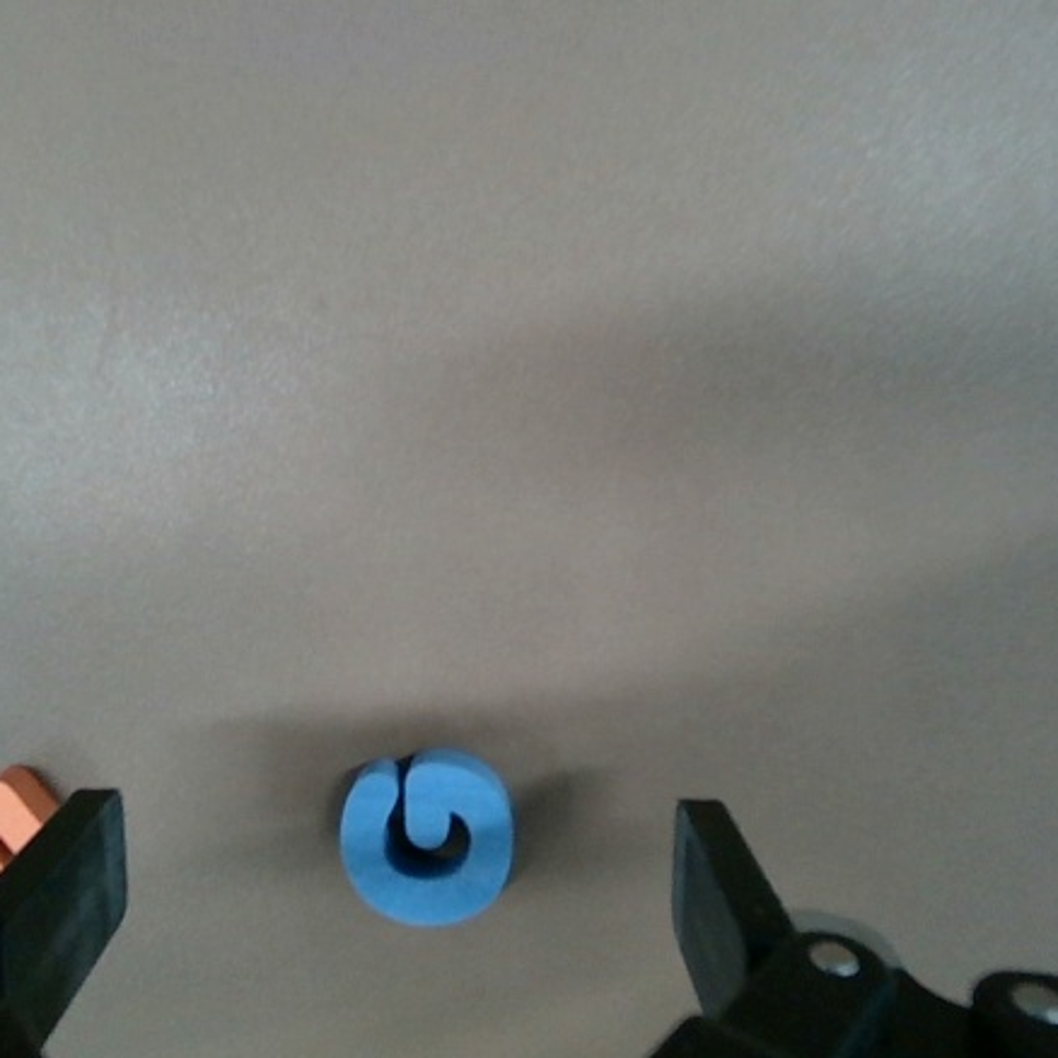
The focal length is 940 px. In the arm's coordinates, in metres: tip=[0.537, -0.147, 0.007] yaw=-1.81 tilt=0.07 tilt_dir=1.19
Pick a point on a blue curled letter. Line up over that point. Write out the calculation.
Blue curled letter: pixel (399, 817)
Spot straight below the gripper: (405, 825)
Error right in the image ~ -0.002 m
Error up in the image ~ 0.000 m
Image right, in the arm's axes = (cos(yaw), sin(yaw)) = (cos(-1.81), sin(-1.81)) = (-0.237, -0.972)
Image up, in the arm's axes = (-sin(yaw), cos(yaw)) = (0.972, -0.237)
Move = error right * image right + error up * image up = -0.002 * (-0.237, -0.972) + 0.000 * (0.972, -0.237) = (0.000, 0.002) m
Goal = tip + move = (0.537, -0.147) + (0.000, 0.002) = (0.537, -0.145) m
Distance to move = sqrt(0.000**2 + 0.002**2) = 0.002 m
Lined up before the move (within 0.02 m)? 0.002 < 0.02, so yes
